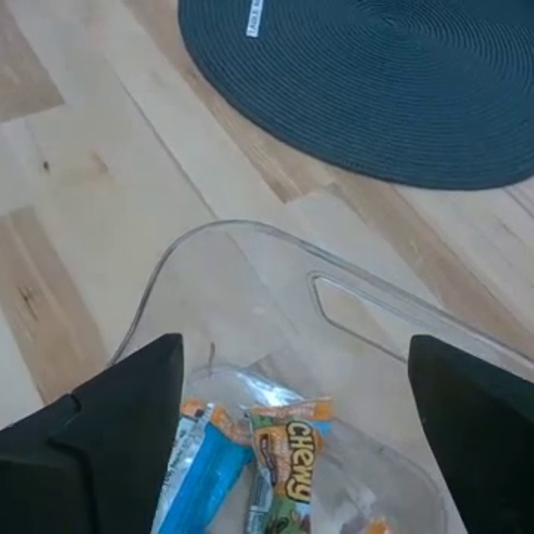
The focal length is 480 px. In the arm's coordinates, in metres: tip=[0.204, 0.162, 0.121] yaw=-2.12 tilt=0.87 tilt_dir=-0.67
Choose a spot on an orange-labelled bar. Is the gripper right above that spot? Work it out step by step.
Orange-labelled bar: at (288, 460)
Where the gripper would land: (233, 445)
Error right in the picture ≈ 0.024 m
Error up in the picture ≈ -0.008 m
Picture right, in the arm's axes = (cos(yaw), sin(yaw)) = (cos(-2.12), sin(-2.12)) = (-0.522, -0.853)
Picture up, in the arm's axes = (-sin(yaw), cos(yaw)) = (0.853, -0.522)
Move = error right · picture right + error up · picture up = 0.024 · (-0.522, -0.853) + (-0.008) · (0.853, -0.522) = (-0.019, -0.016) m
Goal = tip + move = (0.204, 0.162) + (-0.019, -0.016) = (0.185, 0.146) m
Length of the move = √((-0.019)² + (-0.016)²) = 0.025 m
Lined up (within 0.02 m)? 0.025 ≥ 0.02, so no
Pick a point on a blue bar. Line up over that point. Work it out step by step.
Blue bar: at (208, 467)
Where the gripper would land: (233, 445)
Error right in the picture ≈ -0.011 m
Error up in the picture ≈ -0.010 m
Picture right, in the arm's axes = (cos(yaw), sin(yaw)) = (cos(-2.12), sin(-2.12)) = (-0.522, -0.853)
Picture up, in the arm's axes = (-sin(yaw), cos(yaw)) = (0.853, -0.522)
Move = error right · picture right + error up · picture up = -0.011 · (-0.522, -0.853) + (-0.010) · (0.853, -0.522) = (-0.003, 0.015) m
Goal = tip + move = (0.204, 0.162) + (-0.003, 0.015) = (0.201, 0.177) m
Length of the move = √((-0.003)² + 0.015²) = 0.015 m
Lined up already (within 0.02 m)? 0.015 < 0.02, so yes
